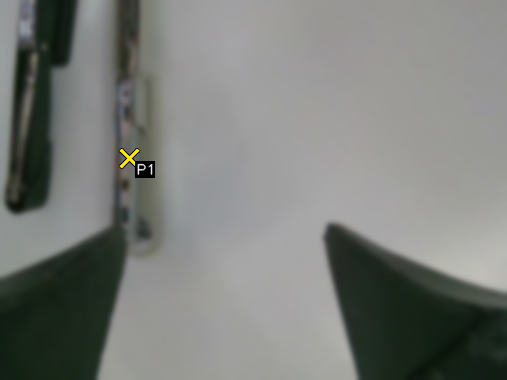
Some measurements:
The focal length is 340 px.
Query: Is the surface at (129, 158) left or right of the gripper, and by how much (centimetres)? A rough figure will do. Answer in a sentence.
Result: My estimate is 8 centimetres to the left.
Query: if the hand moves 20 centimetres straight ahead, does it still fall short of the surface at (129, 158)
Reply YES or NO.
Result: NO
